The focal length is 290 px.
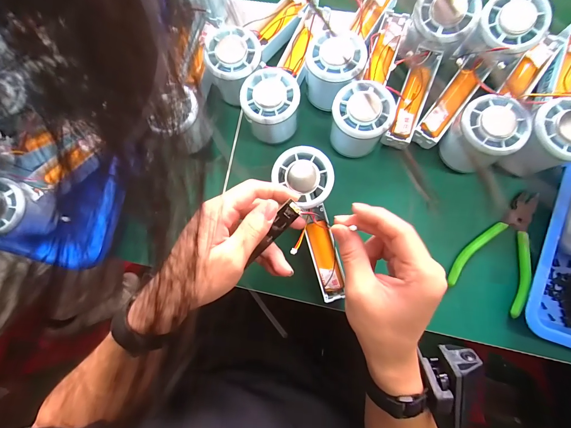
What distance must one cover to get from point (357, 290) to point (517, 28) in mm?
280

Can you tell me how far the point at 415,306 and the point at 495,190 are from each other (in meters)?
0.186

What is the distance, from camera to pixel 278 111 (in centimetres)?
28.2

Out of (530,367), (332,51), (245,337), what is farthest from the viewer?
(530,367)

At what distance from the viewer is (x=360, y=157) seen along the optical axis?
1.072ft

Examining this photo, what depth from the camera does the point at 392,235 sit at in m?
0.218

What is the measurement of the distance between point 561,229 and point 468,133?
0.432ft

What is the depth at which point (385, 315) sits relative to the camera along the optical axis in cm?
21.6

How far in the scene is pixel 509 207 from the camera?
304mm

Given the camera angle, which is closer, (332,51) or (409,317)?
(409,317)

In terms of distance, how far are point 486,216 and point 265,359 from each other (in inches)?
14.42

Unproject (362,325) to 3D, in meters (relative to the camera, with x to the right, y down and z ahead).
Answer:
(0.061, 0.088, 0.229)

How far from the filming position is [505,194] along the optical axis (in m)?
0.306

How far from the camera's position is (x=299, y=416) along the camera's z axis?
325mm

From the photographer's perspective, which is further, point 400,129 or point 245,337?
point 245,337

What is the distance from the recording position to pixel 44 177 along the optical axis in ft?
1.015

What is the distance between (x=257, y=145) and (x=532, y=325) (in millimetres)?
333

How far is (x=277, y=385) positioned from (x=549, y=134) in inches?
15.79

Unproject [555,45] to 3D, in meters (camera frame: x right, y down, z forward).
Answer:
(0.271, -0.170, 0.292)

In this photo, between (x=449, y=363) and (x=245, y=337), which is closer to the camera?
(x=449, y=363)

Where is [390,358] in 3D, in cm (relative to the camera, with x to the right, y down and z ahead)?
(8.3, 11.4, 22.8)

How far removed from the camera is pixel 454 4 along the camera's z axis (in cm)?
26.8

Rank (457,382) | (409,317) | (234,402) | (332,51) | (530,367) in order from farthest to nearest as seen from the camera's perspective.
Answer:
(530,367) → (234,402) → (332,51) → (457,382) → (409,317)
